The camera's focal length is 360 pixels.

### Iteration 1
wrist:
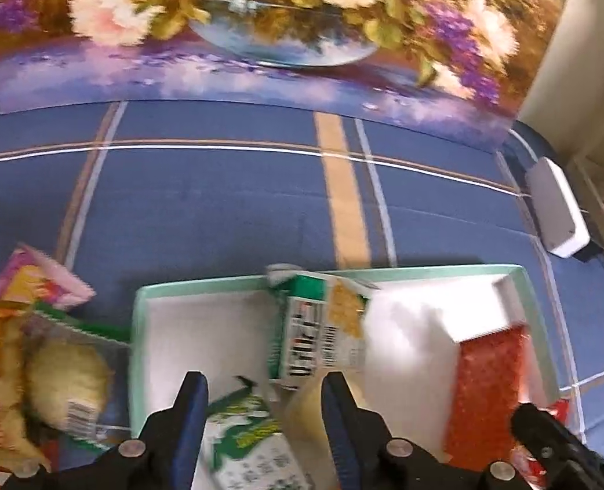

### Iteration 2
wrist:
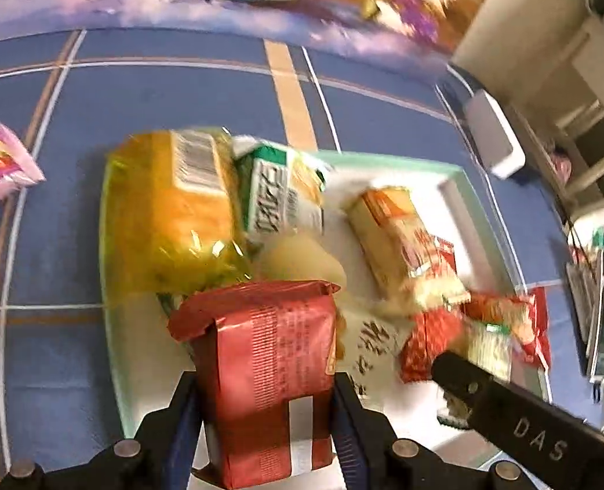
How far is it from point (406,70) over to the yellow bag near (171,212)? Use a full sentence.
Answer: From point (406,70) to the yellow bag near (171,212) it is 40 cm.
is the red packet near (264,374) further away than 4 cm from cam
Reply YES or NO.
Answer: YES
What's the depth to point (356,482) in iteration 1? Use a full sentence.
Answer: The camera sees point (356,482) in iteration 1 at a depth of 7 cm.
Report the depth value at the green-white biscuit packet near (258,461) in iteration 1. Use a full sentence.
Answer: The green-white biscuit packet near (258,461) in iteration 1 has a depth from the camera of 15 cm.
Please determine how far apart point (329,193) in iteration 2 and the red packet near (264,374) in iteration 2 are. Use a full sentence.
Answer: A string stretched from point (329,193) in iteration 2 to the red packet near (264,374) in iteration 2 would measure 19 cm.
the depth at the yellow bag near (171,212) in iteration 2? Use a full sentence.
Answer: The image puts the yellow bag near (171,212) in iteration 2 at a depth of 14 cm.
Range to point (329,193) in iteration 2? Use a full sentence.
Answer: Point (329,193) in iteration 2 has a depth from the camera of 26 cm.
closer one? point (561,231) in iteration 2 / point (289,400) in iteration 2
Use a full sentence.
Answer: Of the two, point (561,231) in iteration 2 and point (289,400) in iteration 2, the one nearest the camera is point (289,400) in iteration 2.
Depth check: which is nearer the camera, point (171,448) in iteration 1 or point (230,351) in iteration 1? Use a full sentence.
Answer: Of point (171,448) in iteration 1 and point (230,351) in iteration 1, the lower depth value goes to point (171,448) in iteration 1.
